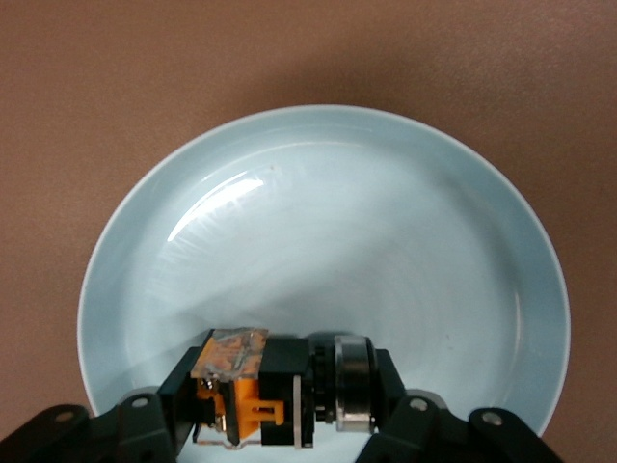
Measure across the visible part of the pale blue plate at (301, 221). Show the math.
Real size ~ 17.1 cm
Opposite edges: (94, 253), (561, 275)
Size in the image = sqrt((561 - 94)**2 + (275 - 253)**2) = 468 px
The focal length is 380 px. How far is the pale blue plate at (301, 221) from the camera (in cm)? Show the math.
Depth = focal length * real size / size in the image = 380 * 17.1 / 468 = 13.9 cm
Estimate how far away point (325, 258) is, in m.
0.149
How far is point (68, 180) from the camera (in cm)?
14.9
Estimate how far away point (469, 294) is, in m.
0.150
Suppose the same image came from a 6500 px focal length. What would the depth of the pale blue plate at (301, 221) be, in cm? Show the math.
Depth = focal length * real size / size in the image = 6500 * 17.1 / 468 = 237.5 cm
